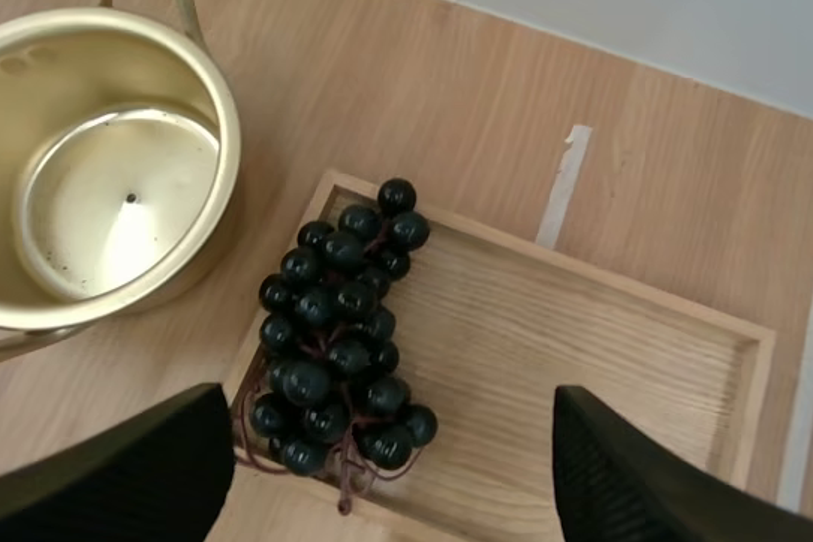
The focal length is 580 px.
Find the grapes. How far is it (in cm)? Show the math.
Pixel: (340, 330)
Opposite edges: (327, 221), (338, 510)
Apparent size = √((338 − 327)² + (510 − 221)²) = 289 px
Real size ≈ 14.2 cm
Distance = focal length × real size / apparent size = 580 × 14.2 / 289 = 28.5 cm
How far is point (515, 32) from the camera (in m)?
0.383
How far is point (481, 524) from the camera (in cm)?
29.2
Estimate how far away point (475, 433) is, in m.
0.304
